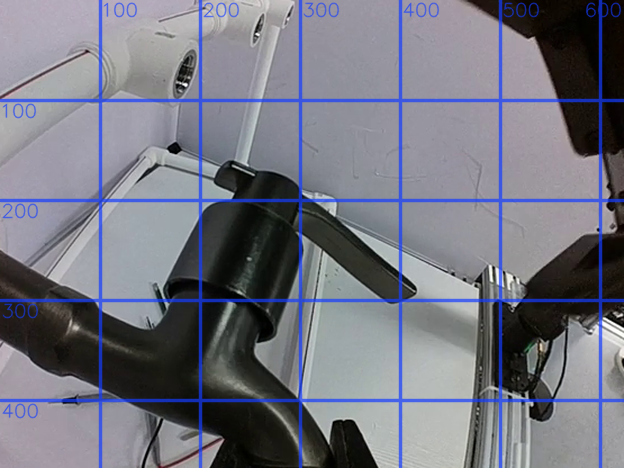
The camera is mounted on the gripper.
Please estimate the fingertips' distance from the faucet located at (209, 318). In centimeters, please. 4.5 centimeters from the fingertips.
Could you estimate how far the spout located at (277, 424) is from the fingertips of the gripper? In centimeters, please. Around 2.6 centimeters, I'd say.
